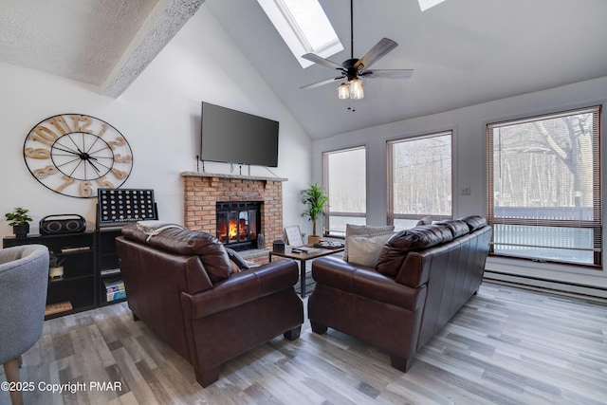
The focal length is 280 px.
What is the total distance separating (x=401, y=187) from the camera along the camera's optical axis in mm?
4922

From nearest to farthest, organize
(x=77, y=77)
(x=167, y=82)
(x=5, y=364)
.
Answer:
1. (x=5, y=364)
2. (x=77, y=77)
3. (x=167, y=82)

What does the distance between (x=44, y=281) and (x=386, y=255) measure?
2.09 metres

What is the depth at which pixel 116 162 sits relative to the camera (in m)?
3.55

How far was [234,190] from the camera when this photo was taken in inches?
184

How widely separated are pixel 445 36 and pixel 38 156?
492 centimetres

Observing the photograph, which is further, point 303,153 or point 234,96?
point 303,153

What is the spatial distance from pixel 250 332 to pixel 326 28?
14.0ft

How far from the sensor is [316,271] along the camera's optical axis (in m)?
2.22

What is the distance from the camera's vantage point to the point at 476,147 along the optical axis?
13.3 feet

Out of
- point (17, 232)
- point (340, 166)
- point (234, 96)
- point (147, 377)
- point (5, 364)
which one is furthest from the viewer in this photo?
point (340, 166)

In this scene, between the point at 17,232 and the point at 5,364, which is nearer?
the point at 5,364

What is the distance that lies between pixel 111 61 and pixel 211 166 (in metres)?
1.88

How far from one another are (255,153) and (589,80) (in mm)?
4614

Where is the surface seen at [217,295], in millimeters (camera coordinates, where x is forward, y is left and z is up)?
(1654, 516, -559)

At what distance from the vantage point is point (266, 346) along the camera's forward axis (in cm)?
216

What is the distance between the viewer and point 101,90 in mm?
3391

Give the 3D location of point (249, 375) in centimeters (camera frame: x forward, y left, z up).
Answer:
(183, 36, -114)

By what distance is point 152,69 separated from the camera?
3.88 metres

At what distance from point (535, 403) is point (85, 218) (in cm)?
444

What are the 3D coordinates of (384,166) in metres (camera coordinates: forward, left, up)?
(5.05, -1.49, 0.66)

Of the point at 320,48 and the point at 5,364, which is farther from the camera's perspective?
the point at 320,48

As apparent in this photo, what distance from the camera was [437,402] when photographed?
1559mm
